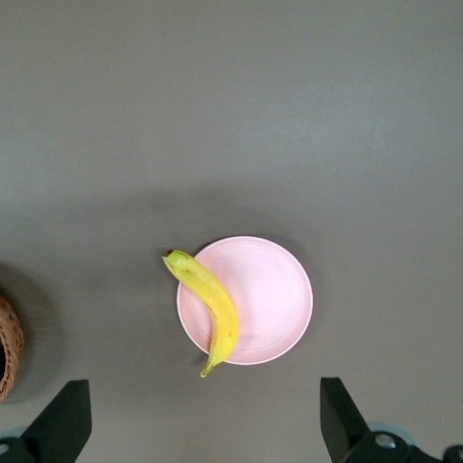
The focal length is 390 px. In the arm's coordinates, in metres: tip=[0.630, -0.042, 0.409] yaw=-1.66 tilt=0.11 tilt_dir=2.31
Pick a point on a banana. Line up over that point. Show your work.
Banana: pixel (183, 266)
Where the gripper would land: (242, 229)
Gap right in the picture: about -0.077 m
Gap up in the picture: about -0.040 m
Picture right, in the arm's axes = (cos(yaw), sin(yaw)) = (cos(-1.66), sin(-1.66)) = (-0.089, -0.996)
Picture up, in the arm's axes = (-sin(yaw), cos(yaw)) = (0.996, -0.089)
Move = gap right * picture right + gap up * picture up = -0.077 * (-0.089, -0.996) + (-0.040) * (0.996, -0.089) = (-0.033, 0.080) m
Target = tip + move = (0.630, -0.042) + (-0.033, 0.080) = (0.597, 0.038) m
Length of the move = sqrt((-0.033)^2 + 0.080^2) = 0.087 m
Lined up to begin with (within 0.02 m)? 0.087 >= 0.02, so no
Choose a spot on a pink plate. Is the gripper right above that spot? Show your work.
Pink plate: pixel (265, 281)
Where the gripper would land: (242, 229)
Gap right in the picture: about 0.034 m
Gap up in the picture: about -0.079 m
Picture right, in the arm's axes = (cos(yaw), sin(yaw)) = (cos(-1.66), sin(-1.66)) = (-0.089, -0.996)
Picture up, in the arm's axes = (-sin(yaw), cos(yaw)) = (0.996, -0.089)
Move = gap right * picture right + gap up * picture up = 0.034 * (-0.089, -0.996) + (-0.079) * (0.996, -0.089) = (-0.082, -0.027) m
Target = tip + move = (0.630, -0.042) + (-0.082, -0.027) = (0.548, -0.069) m
Length of the move = sqrt((-0.082)^2 + (-0.027)^2) = 0.086 m
Lined up (within 0.02 m)? 0.086 >= 0.02, so no
